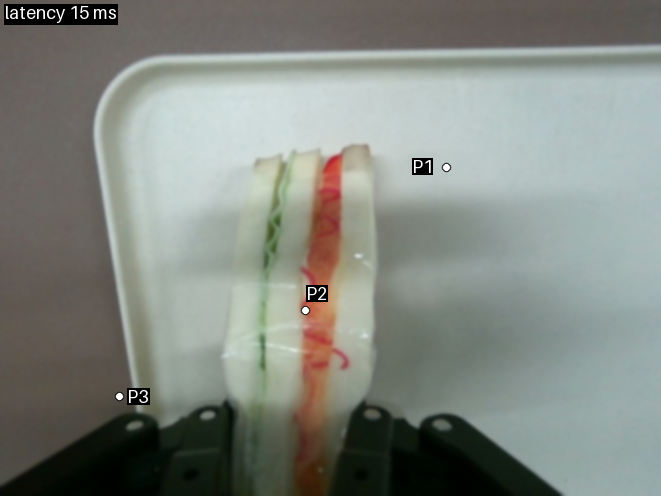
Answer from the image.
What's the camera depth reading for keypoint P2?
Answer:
around 12.2 cm
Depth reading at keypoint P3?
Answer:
around 20.8 cm
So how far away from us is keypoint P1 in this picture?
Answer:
around 18.9 cm
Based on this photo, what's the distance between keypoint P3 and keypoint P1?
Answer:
around 20.3 cm
